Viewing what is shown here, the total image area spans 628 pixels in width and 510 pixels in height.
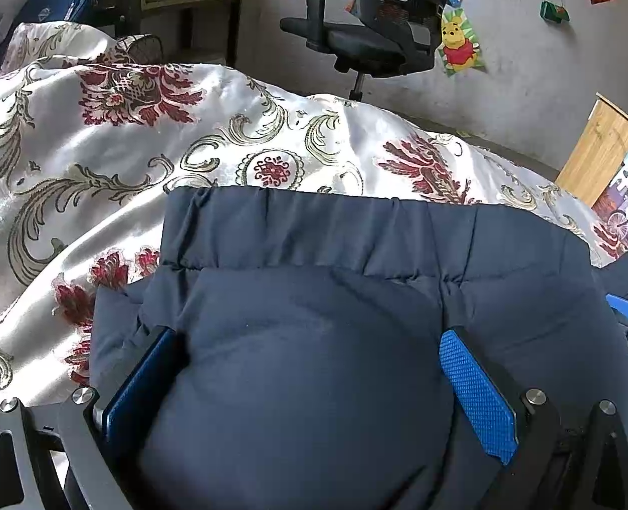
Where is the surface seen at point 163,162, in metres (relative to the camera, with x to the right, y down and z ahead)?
(-0.142, -0.086, 0.255)

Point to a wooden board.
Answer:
(599, 149)

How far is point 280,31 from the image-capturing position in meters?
1.352

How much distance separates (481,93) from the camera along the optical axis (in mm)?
1507

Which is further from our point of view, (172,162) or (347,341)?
(172,162)

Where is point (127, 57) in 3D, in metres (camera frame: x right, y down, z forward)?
(-0.306, -0.321, 0.355)

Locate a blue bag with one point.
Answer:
(58,2)

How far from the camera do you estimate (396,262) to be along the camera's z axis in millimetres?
161

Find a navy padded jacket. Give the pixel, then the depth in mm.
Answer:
[304, 284], 138 mm

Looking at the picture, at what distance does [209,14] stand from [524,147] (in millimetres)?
2212

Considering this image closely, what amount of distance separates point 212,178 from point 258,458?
238 mm

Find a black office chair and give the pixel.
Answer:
[384, 4]

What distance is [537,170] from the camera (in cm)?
163.0

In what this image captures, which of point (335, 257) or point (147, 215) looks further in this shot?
point (147, 215)

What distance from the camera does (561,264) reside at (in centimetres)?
14.9

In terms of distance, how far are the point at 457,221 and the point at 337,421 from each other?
13.6cm

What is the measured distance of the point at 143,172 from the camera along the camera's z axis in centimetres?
23.7

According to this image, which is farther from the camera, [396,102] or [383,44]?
[396,102]

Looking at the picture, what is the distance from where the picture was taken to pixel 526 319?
0.437ft

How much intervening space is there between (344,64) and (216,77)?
0.832 metres

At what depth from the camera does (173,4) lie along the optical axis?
22.81 inches
